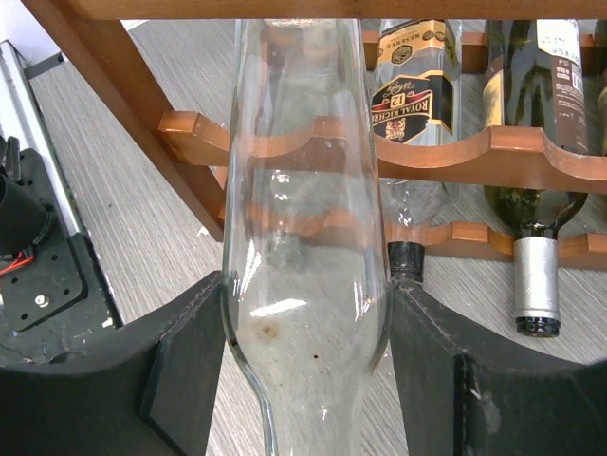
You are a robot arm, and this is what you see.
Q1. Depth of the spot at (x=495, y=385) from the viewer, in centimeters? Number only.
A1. 6.0

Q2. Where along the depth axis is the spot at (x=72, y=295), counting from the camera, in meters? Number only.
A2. 0.363

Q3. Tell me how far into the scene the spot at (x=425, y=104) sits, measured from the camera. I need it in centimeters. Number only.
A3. 30.7

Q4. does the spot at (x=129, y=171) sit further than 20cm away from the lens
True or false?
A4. True

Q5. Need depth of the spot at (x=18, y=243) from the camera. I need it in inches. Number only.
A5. 14.7

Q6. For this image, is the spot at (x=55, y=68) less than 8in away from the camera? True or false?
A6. False

